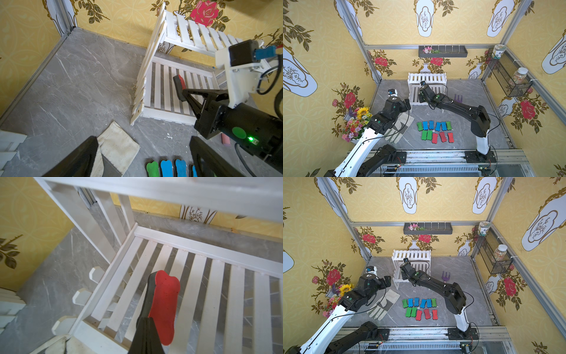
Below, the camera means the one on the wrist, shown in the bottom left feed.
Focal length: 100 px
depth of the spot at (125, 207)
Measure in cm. Around 16.8 cm.
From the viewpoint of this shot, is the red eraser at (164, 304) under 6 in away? Yep
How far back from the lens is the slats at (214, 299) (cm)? That's 15.0 cm.
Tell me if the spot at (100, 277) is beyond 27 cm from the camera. Nope
